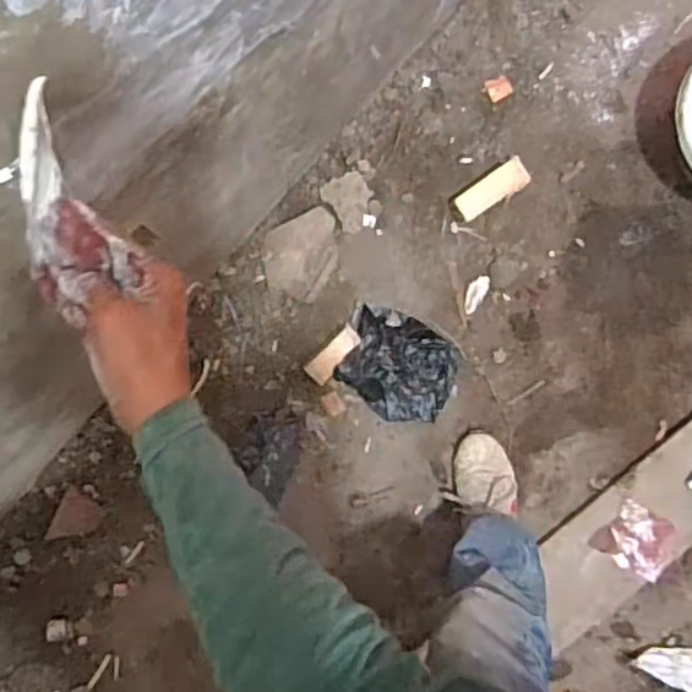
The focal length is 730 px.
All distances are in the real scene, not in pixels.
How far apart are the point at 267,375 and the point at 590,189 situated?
2.173ft

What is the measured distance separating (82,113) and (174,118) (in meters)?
0.142

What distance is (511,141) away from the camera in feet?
4.239

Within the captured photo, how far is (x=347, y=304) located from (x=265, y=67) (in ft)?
2.053

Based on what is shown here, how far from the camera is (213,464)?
43.3 centimetres

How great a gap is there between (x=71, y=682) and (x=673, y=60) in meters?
1.528

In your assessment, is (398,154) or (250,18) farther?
(398,154)

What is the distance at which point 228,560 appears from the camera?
1.393 feet

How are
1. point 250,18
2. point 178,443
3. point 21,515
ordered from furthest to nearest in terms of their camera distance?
point 21,515
point 250,18
point 178,443

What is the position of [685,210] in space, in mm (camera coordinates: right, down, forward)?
(599, -242, 1296)

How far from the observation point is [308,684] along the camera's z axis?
40.4 cm

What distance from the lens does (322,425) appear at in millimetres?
1294

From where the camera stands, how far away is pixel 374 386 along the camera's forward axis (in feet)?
4.196

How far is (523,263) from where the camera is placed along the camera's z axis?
1.293 metres

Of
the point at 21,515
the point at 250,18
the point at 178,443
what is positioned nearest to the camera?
the point at 178,443

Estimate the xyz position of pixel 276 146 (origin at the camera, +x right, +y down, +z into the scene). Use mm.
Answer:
(-93, -265, 944)

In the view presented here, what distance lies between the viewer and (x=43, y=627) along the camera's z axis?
1.287m

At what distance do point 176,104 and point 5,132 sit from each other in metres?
0.201

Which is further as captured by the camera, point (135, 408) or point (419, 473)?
point (419, 473)

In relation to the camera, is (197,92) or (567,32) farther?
(567,32)

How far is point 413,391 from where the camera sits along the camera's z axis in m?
1.288

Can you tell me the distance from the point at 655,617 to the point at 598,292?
1.816 ft

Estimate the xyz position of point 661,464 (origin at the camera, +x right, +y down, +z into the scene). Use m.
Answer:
(0.521, 0.193, 1.244)
